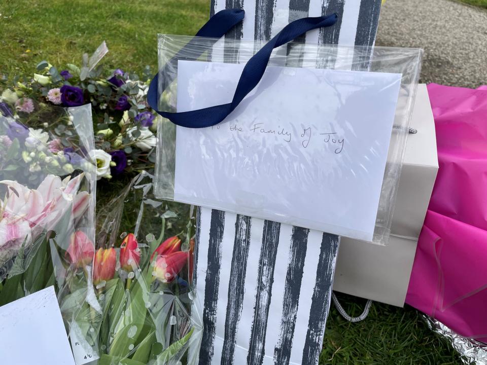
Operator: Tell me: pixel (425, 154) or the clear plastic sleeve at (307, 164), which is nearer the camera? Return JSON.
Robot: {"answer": "clear plastic sleeve at (307, 164)"}
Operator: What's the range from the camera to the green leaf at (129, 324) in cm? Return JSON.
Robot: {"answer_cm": 58.2}
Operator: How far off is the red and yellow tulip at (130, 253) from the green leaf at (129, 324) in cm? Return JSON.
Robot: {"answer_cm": 7.6}
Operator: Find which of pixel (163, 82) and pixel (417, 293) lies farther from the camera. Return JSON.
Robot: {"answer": "pixel (417, 293)"}
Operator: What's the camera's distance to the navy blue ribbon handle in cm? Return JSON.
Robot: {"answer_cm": 55.1}
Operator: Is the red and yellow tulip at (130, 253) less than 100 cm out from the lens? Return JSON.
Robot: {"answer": true}
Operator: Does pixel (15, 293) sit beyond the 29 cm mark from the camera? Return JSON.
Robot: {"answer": true}
